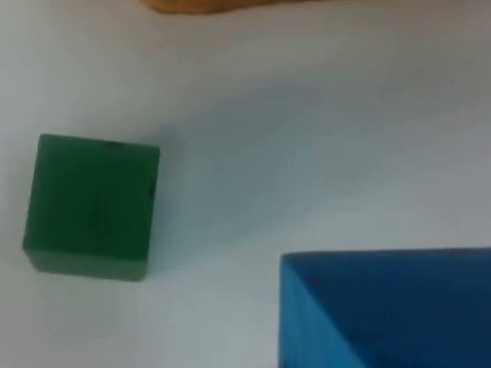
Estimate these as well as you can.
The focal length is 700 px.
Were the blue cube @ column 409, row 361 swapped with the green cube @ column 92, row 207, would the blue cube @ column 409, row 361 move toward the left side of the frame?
yes
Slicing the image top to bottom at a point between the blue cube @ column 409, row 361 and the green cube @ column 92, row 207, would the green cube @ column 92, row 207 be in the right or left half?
left
